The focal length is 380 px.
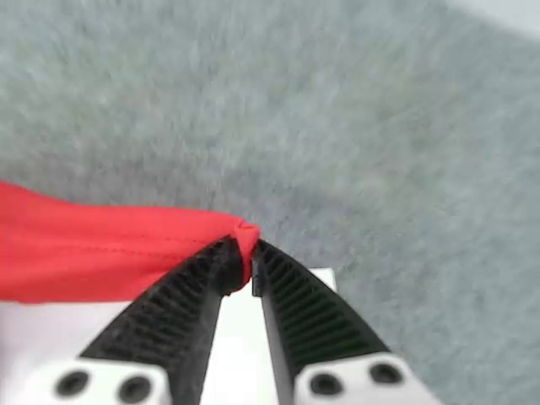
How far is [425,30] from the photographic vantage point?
269 mm

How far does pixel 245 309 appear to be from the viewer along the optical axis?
19.4cm

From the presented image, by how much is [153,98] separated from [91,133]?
0.125ft

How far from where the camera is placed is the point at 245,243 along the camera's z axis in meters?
0.139

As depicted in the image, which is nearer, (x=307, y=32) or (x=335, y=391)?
(x=335, y=391)

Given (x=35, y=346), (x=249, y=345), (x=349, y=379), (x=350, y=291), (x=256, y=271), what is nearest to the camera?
(x=349, y=379)

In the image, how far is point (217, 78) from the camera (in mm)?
227

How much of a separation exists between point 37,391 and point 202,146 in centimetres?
16.3

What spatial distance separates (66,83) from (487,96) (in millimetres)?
276

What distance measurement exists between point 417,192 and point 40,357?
0.745 feet

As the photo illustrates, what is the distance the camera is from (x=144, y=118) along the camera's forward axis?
8.39 inches

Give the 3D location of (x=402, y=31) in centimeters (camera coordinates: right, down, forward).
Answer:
(9.4, -11.4, 26.4)

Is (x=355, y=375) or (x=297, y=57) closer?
(x=355, y=375)

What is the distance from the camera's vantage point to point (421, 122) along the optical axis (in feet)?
0.853

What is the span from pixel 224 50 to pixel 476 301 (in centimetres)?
22.9

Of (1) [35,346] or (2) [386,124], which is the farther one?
(2) [386,124]

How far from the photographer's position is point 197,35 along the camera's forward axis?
0.742 ft

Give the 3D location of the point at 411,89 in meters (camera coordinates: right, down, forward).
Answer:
(0.099, -0.073, 0.261)

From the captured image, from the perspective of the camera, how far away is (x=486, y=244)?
0.262m

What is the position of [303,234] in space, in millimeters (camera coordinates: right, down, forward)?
(23, 22, 229)

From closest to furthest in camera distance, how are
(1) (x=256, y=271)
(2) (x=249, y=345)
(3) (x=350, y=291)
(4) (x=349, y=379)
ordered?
(4) (x=349, y=379)
(1) (x=256, y=271)
(2) (x=249, y=345)
(3) (x=350, y=291)

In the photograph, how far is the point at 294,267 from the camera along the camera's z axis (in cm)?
11.7

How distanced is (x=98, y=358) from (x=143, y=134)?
0.152 meters
